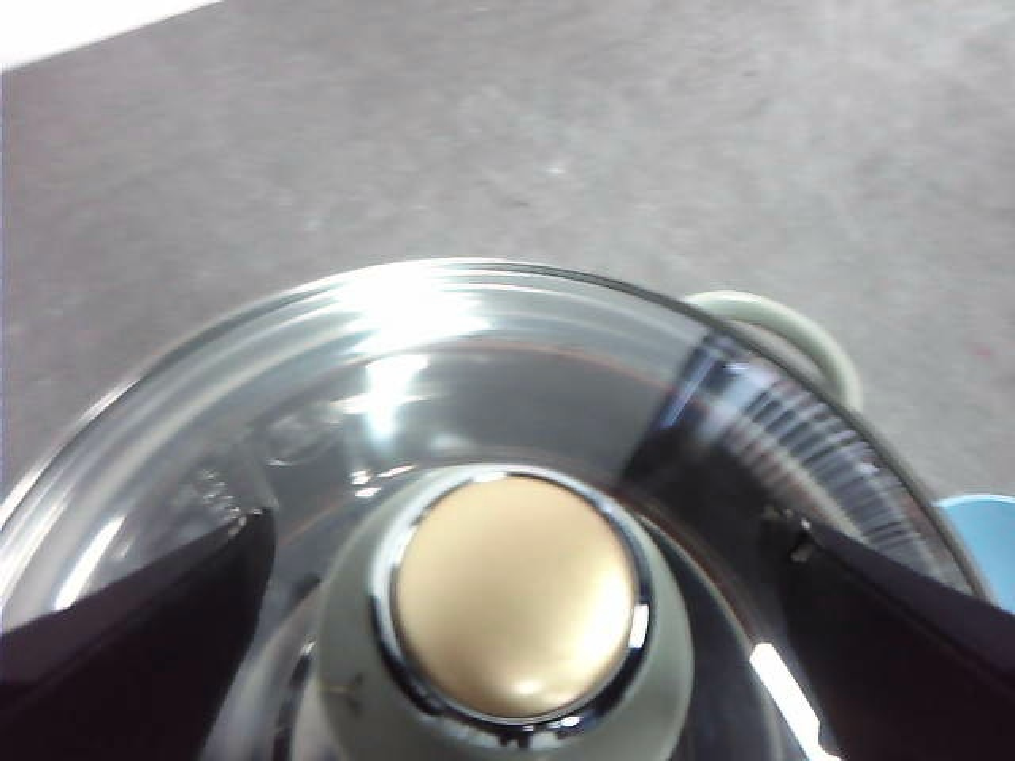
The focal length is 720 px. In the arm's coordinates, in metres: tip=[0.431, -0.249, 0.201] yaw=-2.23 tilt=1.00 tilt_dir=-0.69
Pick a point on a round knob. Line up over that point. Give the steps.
Round knob: at (516, 595)
Going straight down, the gripper lands at: (518, 526)
Error right in the picture ≈ 0.000 m
Error up in the picture ≈ -0.014 m
Picture right, in the arm's axes = (cos(yaw), sin(yaw)) = (cos(-2.23), sin(-2.23)) = (-0.612, -0.790)
Picture up, in the arm's axes = (-sin(yaw), cos(yaw)) = (0.790, -0.612)
Move = error right × picture right + error up × picture up = 0.000 × (-0.612, -0.790) + (-0.014) × (0.790, -0.612) = (-0.011, 0.009) m
New position = tip + move = (0.431, -0.249) + (-0.011, 0.009) = (0.420, -0.240) m
Distance to move = √((-0.011)² + 0.009²) = 0.014 m
Already lined up (within 0.02 m)? 0.014 < 0.02, so yes
